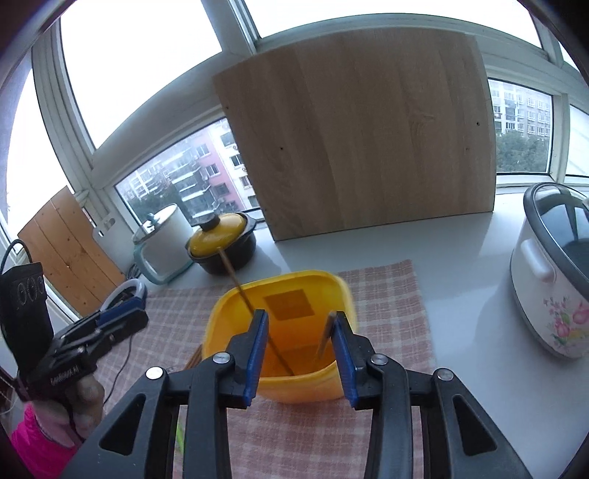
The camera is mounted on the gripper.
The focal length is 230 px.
**Question:** Assess if the spot at (190, 354) is at a larger distance from the camera than the spot at (393, 349).
**Answer:** Yes

**Question:** Assess if the spot at (328, 207) is at a larger distance from the camera than the spot at (215, 368).
**Answer:** Yes

**Question:** Assess if the spot at (245, 197) is at a larger distance from the camera than the spot at (348, 201).
**Answer:** Yes

**Question:** If I drew a straight line from the spot at (348, 201) to the spot at (190, 354), how long would it be?
**Answer:** Roughly 44.0 centimetres

**Question:** What distance is the spot at (264, 93) from the camera at?
**Answer:** Roughly 34.5 centimetres

**Question:** From the spot at (215, 368), how far is the spot at (264, 93)?
**Answer:** Roughly 44.5 centimetres

